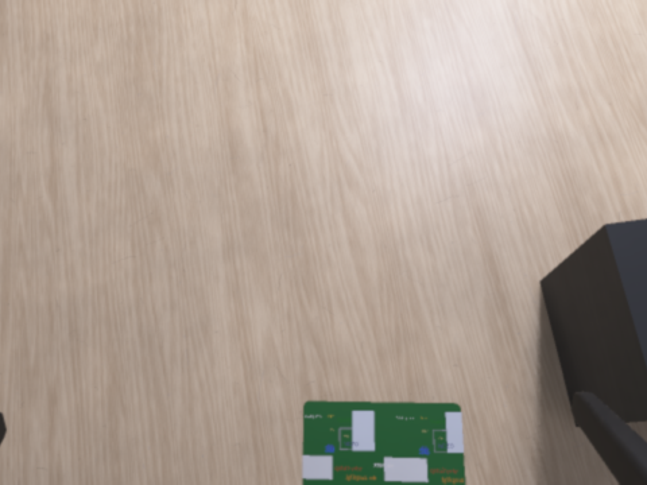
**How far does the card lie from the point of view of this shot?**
approx. 339 millimeters

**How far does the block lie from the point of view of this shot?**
approx. 253 millimeters

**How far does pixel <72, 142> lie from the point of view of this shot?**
approx. 418 millimeters

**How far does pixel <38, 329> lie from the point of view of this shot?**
approx. 380 millimeters

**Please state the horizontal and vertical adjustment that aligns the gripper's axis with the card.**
right 56 millimeters; down 158 millimeters

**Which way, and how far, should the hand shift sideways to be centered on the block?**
right 145 millimeters

